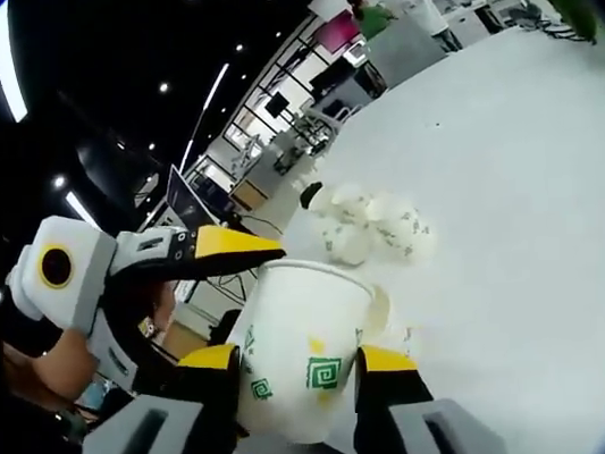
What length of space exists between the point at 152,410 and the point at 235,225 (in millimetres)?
803

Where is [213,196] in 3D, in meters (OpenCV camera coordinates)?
(-2.077, -0.715, 5.321)

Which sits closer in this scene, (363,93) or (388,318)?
(388,318)

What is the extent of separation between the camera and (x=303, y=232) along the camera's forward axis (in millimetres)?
629

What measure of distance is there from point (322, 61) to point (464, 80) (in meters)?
4.75

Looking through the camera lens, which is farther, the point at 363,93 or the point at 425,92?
the point at 363,93

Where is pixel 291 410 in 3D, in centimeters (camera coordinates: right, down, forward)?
(-0.4, 7.8, 7.9)

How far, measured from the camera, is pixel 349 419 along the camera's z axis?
7.55 inches

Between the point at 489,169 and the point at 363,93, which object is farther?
the point at 363,93

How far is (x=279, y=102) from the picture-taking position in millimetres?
3743

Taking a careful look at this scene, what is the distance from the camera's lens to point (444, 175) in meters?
0.34

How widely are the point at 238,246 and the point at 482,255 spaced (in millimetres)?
247

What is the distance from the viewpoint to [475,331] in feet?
0.54

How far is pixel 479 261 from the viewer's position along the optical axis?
8.09 inches

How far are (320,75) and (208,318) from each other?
4.09 m

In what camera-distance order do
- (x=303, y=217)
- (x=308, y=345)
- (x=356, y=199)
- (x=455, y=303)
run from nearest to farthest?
(x=308, y=345) → (x=455, y=303) → (x=356, y=199) → (x=303, y=217)

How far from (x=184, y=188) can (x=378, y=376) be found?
74.3cm

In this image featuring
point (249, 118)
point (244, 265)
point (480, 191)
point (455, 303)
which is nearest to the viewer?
point (244, 265)

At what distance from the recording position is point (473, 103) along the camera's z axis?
1.221ft

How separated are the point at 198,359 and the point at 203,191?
18.794ft

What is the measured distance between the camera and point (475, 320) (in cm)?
17.1

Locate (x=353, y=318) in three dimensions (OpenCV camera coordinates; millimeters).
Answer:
(23, 41, 101)

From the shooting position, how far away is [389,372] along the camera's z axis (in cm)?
7.8
